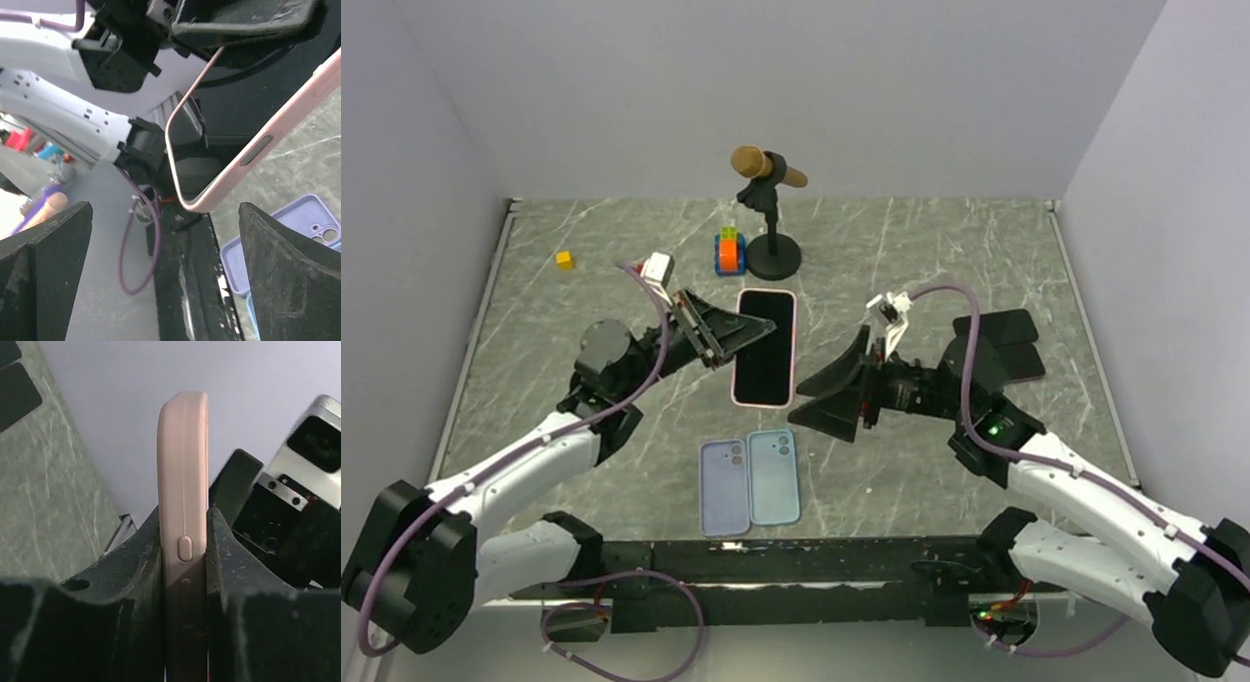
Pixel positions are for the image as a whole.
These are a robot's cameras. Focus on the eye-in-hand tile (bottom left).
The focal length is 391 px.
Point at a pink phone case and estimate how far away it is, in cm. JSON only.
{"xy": [183, 457], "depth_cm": 9.8}
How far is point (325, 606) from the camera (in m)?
0.03
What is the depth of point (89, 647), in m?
0.05
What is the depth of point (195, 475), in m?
0.10
